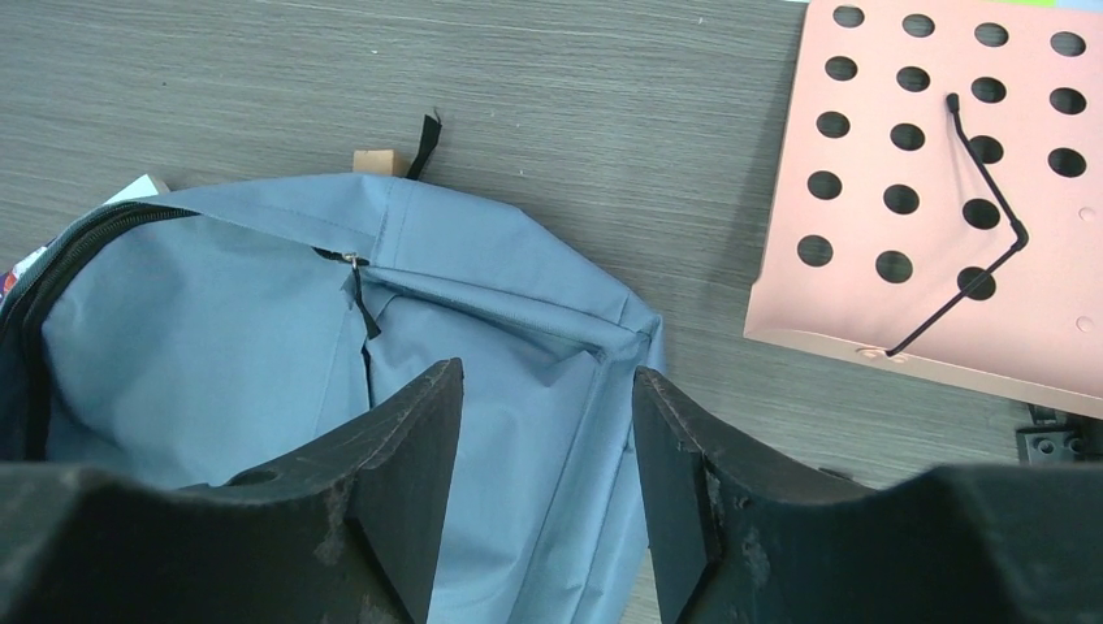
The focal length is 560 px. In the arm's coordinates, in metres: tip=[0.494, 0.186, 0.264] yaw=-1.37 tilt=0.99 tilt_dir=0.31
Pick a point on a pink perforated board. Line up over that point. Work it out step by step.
Pink perforated board: pixel (886, 220)
Where the gripper would land: (603, 374)
Gap right in the image ≈ 0.162 m
Gap up in the image ≈ 0.088 m
Image right, in the arm's axes = (cos(yaw), sin(yaw)) = (cos(-1.37), sin(-1.37)) = (0.199, -0.980)
Image up, in the arm's axes = (-sin(yaw), cos(yaw)) = (0.980, 0.199)
Move = gap right × image right + gap up × image up = 0.162 × (0.199, -0.980) + 0.088 × (0.980, 0.199) = (0.118, -0.141) m
Target = tip + move = (0.494, 0.186) + (0.118, -0.141) = (0.612, 0.045) m
Distance to move = √(0.118² + (-0.141)²) = 0.184 m
Lined up before moving (within 0.02 m)? 0.184 ≥ 0.02, so no
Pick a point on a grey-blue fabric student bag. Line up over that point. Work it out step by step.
Grey-blue fabric student bag: pixel (228, 311)
Where the gripper would land: (603, 374)
Gap right in the image ≈ -0.241 m
Gap up in the image ≈ 0.039 m
Image right, in the arm's axes = (cos(yaw), sin(yaw)) = (cos(-1.37), sin(-1.37)) = (0.199, -0.980)
Image up, in the arm's axes = (-sin(yaw), cos(yaw)) = (0.980, 0.199)
Move = gap right × image right + gap up × image up = -0.241 × (0.199, -0.980) + 0.039 × (0.980, 0.199) = (-0.010, 0.244) m
Target = tip + move = (0.494, 0.186) + (-0.010, 0.244) = (0.484, 0.430) m
Distance to move = √((-0.010)² + 0.244²) = 0.244 m
Lined up before moving (within 0.02 m)? 0.244 ≥ 0.02, so no
